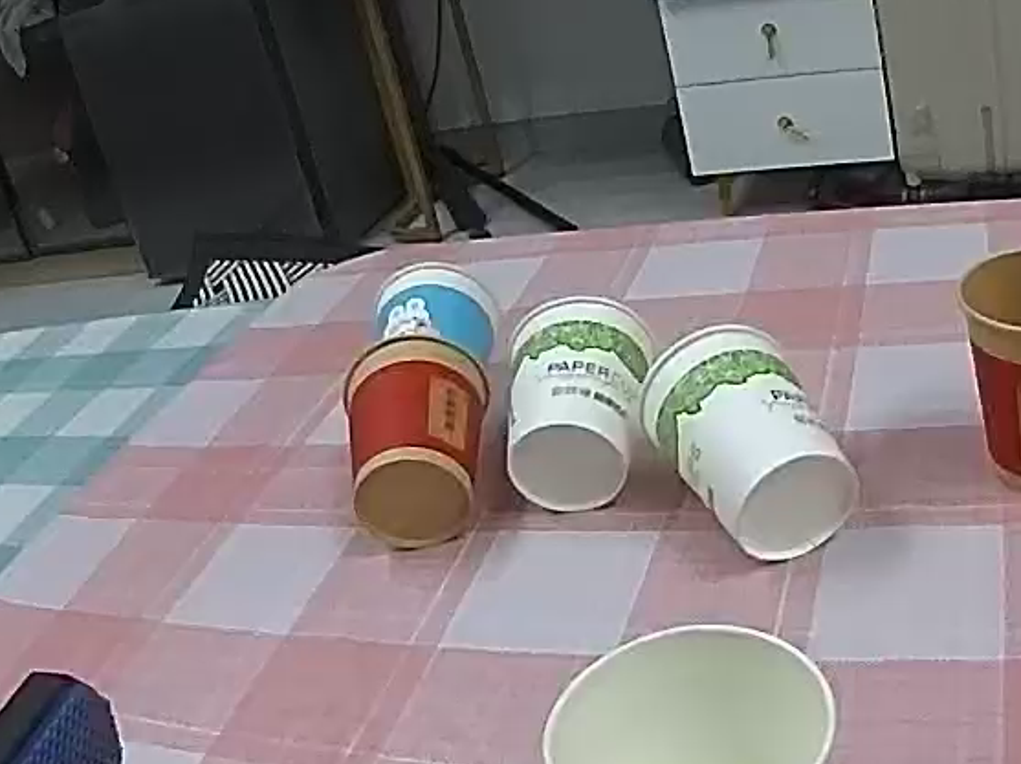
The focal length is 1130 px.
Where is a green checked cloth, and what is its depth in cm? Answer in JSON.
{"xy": [65, 392], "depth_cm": 101.0}
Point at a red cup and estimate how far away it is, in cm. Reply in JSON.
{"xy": [411, 392], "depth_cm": 52.4}
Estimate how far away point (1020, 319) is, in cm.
45.1
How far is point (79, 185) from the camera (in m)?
2.477
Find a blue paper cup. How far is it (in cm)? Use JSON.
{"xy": [695, 739], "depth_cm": 30.3}
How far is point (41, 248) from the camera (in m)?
2.607
